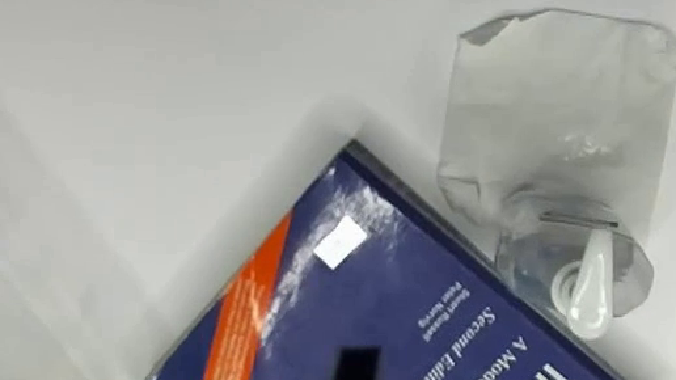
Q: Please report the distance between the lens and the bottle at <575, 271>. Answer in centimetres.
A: About 37.4cm
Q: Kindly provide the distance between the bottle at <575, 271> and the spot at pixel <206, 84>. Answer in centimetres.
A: About 24.5cm
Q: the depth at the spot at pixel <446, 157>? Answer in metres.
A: About 0.523m
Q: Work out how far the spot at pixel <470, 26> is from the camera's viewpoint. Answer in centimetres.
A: About 51.4cm
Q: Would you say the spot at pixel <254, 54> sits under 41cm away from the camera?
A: No
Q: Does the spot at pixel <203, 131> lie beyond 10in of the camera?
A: Yes
